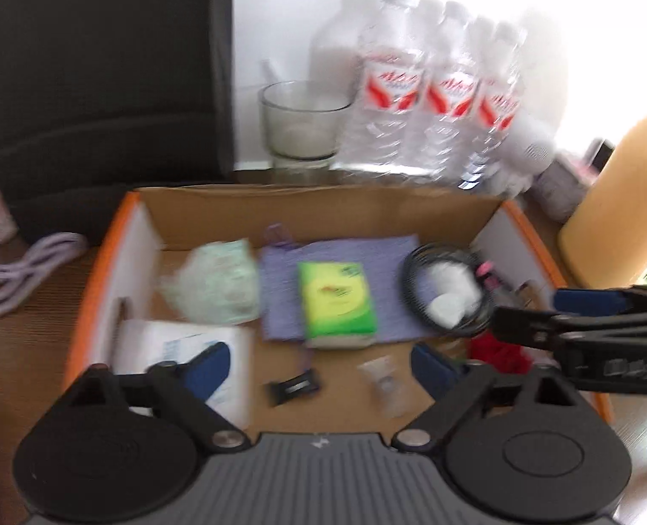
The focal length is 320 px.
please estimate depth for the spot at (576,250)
315 millimeters

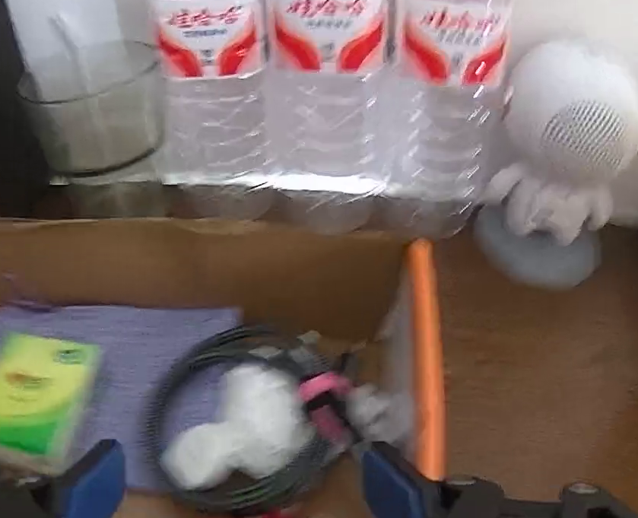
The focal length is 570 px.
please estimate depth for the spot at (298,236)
249 millimeters

